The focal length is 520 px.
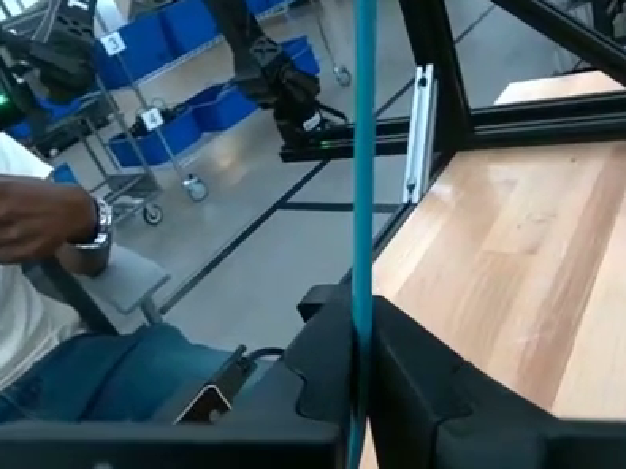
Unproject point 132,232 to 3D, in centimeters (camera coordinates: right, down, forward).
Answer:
(-117.1, -1.6, 326.3)

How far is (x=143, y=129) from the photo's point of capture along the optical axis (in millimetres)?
3120

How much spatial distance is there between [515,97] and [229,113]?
9.069 ft

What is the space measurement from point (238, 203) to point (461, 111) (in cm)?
253.0

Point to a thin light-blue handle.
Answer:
(360, 181)

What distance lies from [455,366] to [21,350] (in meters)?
0.810

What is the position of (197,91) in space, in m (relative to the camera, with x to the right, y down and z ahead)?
(-0.840, -1.038, 3.652)

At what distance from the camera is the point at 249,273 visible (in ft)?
7.521

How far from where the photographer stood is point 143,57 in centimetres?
292.0

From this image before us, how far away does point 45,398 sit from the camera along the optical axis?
2.344 ft

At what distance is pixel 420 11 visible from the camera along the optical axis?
1.692ft

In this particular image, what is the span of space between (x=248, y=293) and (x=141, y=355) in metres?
1.388

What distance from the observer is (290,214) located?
2.643 m

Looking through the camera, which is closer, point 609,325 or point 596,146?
point 609,325

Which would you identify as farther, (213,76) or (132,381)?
(213,76)

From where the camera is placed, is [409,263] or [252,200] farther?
[252,200]

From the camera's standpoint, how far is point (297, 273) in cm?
214.5

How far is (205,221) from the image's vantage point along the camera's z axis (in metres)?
2.971
